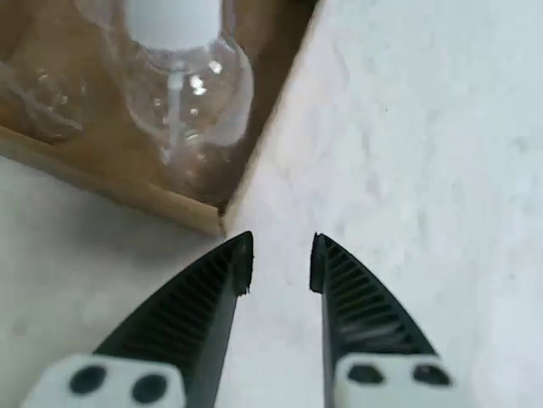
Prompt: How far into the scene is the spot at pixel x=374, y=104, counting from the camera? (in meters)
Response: Approximately 0.26 m.

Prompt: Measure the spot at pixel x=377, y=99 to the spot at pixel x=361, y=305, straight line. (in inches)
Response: Approximately 7 in.

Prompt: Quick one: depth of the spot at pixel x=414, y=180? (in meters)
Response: Approximately 0.25 m.

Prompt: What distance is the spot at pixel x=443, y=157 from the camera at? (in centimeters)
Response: Approximately 26 cm.

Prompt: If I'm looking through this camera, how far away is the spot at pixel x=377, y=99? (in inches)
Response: Approximately 10 in.

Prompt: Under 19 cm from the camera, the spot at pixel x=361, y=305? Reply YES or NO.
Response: YES.

